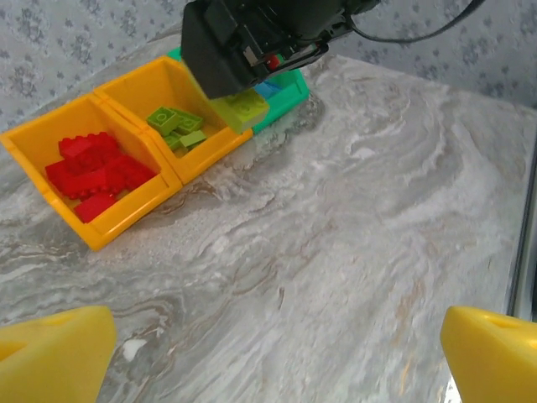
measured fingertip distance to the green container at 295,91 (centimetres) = 44.0
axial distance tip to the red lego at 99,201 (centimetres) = 26.6
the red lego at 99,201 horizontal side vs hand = left
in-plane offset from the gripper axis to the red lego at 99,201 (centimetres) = 20.2 to the left, then 8.9 down
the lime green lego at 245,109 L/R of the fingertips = left
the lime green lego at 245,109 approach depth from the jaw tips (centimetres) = 20.1
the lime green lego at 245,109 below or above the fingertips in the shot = above
